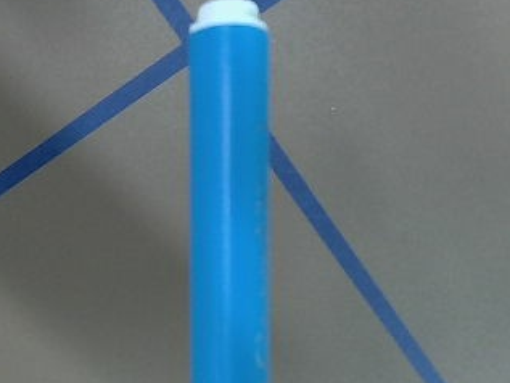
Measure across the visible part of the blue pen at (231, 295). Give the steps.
Real size ≈ 1.2 cm
Opposite edges: (191, 296), (267, 295)
Apparent size = √((267 − 191)² + (296 − 295)²) = 76 px
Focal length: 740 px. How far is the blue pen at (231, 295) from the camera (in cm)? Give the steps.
Distance = focal length × real size / apparent size = 740 × 1.2 / 76 = 11.7 cm
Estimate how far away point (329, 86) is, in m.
0.362
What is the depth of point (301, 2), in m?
0.340
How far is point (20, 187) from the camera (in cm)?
37.1
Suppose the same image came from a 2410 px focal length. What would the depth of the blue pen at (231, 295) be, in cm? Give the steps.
Distance = focal length × real size / apparent size = 2410 × 1.2 / 76 = 38.1 cm
